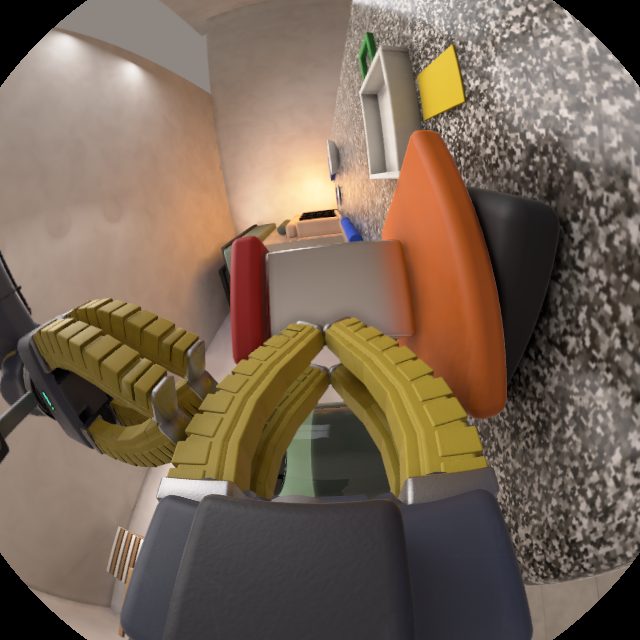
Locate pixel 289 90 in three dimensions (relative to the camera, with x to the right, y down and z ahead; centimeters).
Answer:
(-56.7, -426.5, 294.8)

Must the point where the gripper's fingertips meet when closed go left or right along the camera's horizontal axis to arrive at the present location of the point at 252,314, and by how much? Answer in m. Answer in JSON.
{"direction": "left", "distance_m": 0.051}

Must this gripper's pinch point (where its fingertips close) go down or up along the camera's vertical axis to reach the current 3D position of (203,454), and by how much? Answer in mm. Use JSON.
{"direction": "down", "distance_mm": 21}

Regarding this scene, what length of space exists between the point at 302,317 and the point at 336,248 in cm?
5.7

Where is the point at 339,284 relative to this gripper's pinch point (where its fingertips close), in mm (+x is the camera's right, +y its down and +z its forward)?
(9, -46, 23)

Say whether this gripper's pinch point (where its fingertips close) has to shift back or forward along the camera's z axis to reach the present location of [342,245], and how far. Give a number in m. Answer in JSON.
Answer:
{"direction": "forward", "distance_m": 0.026}

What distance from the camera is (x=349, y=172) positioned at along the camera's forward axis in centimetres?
95.1

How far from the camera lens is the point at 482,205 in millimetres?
90

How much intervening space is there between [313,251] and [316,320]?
52 mm

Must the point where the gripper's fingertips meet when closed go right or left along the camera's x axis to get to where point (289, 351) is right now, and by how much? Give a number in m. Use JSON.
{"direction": "left", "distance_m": 0.019}

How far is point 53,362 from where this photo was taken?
70mm

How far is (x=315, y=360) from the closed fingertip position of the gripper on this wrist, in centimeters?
271.3

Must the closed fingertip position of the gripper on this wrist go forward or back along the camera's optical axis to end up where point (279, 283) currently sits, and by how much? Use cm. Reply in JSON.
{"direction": "forward", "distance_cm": 2.7}

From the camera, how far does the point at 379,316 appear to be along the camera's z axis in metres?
0.16

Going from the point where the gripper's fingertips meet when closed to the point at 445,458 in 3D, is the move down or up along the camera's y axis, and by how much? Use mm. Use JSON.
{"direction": "down", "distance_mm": 17}

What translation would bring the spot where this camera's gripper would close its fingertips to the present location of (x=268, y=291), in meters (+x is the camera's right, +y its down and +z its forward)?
(-0.042, -0.042, 0.027)

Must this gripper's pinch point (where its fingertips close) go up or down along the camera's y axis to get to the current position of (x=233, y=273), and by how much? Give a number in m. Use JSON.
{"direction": "up", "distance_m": 0.055}

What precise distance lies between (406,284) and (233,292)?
12.5 centimetres

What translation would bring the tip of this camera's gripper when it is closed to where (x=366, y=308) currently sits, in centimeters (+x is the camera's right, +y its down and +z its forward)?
(2.8, -2.9, 1.9)

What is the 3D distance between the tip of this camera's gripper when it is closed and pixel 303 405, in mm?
37
